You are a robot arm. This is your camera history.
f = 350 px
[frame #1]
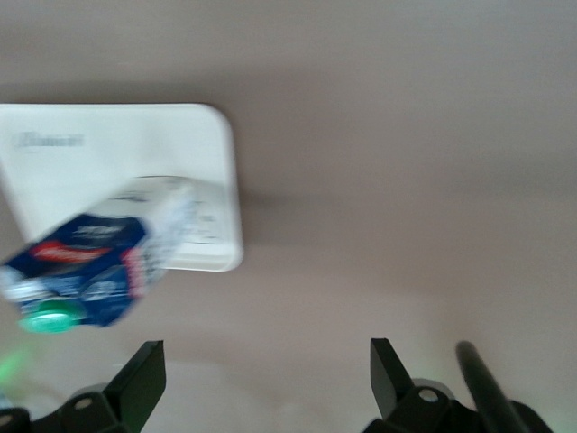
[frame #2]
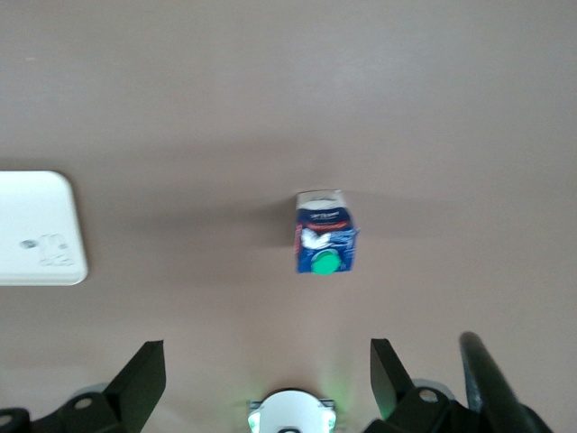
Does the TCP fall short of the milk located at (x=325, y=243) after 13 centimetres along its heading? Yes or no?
yes
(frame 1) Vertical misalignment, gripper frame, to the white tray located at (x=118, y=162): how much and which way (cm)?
9.6 up
